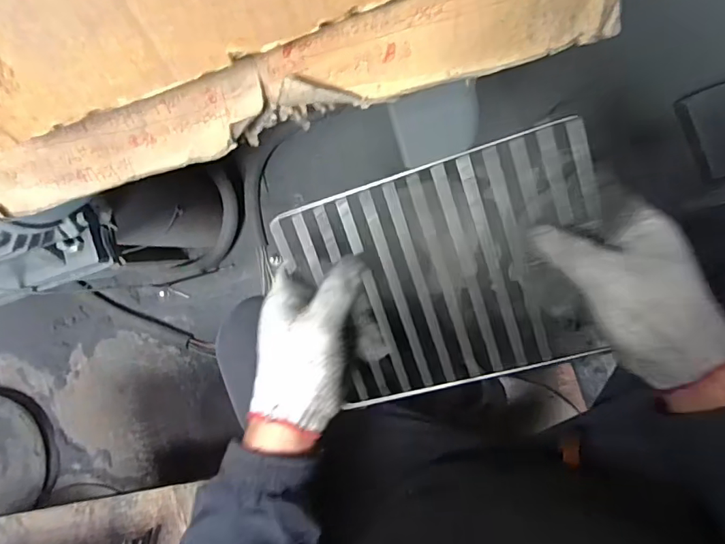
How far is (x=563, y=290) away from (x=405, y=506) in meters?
0.239

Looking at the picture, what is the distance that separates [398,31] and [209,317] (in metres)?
0.894

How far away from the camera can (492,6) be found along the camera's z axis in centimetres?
23.9

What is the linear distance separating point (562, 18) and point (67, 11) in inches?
8.82

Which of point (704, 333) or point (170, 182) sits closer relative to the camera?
point (704, 333)

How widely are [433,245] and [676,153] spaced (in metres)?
0.770

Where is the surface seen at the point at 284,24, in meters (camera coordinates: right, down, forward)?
(-0.034, -0.106, 0.211)

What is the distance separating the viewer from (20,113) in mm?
214

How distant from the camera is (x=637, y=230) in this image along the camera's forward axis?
1.132 ft

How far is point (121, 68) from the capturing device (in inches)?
8.17

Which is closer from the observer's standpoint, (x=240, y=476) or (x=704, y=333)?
(x=704, y=333)

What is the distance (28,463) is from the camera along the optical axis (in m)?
1.071

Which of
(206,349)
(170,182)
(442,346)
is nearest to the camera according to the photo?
(442,346)

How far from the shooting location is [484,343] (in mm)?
420

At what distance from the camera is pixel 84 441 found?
3.612 ft

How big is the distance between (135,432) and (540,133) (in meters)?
1.050

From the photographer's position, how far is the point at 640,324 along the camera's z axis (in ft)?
1.071

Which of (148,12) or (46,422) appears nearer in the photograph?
(148,12)

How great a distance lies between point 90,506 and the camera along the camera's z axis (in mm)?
534

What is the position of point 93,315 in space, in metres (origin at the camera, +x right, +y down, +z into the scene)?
(-0.594, 0.096, 1.072)

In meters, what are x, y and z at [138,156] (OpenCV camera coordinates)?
(-0.128, -0.066, 0.279)

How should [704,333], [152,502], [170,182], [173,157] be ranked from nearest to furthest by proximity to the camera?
[173,157]
[704,333]
[152,502]
[170,182]

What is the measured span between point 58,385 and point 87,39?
3.729ft
